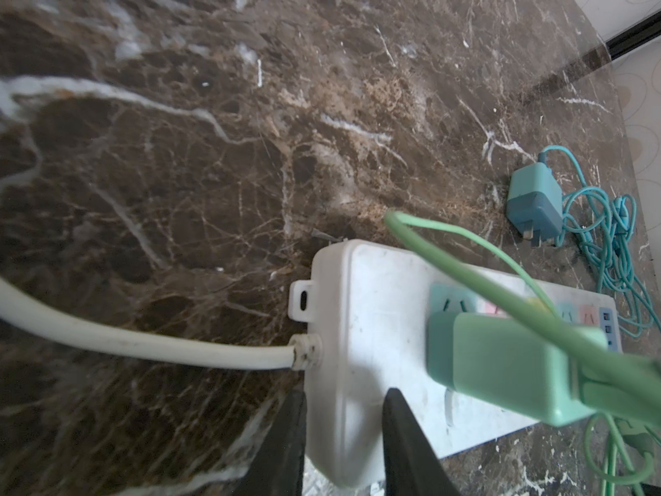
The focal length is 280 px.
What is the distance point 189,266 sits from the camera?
100 mm

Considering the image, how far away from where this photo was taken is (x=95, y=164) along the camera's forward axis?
0.091 metres

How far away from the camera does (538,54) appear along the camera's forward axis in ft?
1.033

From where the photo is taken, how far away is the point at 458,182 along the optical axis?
0.633 ft

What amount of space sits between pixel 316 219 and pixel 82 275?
0.270ft

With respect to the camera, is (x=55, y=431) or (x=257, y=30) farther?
(x=257, y=30)

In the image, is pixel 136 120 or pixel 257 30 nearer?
pixel 136 120

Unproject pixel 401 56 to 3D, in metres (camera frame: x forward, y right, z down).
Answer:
(0.179, 0.047, -0.118)

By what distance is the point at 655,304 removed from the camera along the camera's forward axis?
17.39 inches

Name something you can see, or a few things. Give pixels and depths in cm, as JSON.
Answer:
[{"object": "mint green plug", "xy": [508, 370], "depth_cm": 8.2}]

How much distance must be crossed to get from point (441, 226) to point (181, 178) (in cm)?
14.3

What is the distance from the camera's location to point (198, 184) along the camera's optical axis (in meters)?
0.106

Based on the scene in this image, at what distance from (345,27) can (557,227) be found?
20.3cm

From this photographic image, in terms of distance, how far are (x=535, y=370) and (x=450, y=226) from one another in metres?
0.113

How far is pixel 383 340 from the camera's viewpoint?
0.330 ft

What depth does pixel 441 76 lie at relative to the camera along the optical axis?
20.0cm

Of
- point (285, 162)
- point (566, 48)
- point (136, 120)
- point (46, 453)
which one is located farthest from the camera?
point (566, 48)

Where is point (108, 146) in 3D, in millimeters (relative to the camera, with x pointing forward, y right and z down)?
(93, -72, -31)
